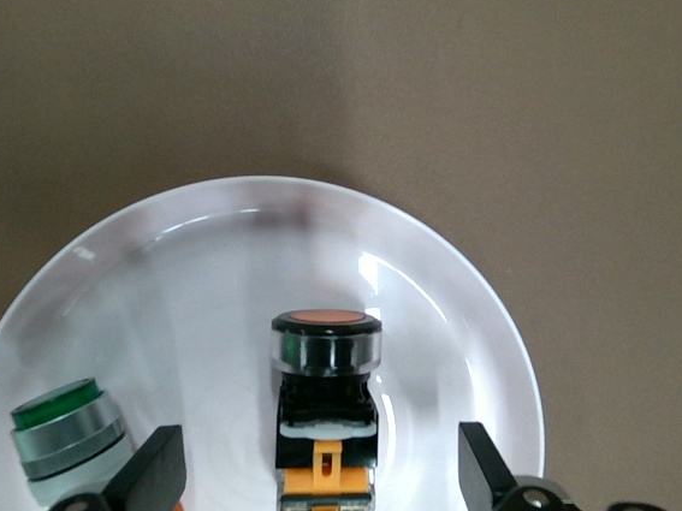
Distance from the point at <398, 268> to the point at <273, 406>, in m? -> 0.062 m
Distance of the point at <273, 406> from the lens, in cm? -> 15.6 cm
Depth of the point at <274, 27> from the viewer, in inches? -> 6.3 in
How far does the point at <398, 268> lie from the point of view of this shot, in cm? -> 15.5 cm
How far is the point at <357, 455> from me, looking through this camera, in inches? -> 5.2 in
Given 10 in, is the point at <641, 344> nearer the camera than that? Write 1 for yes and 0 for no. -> 1
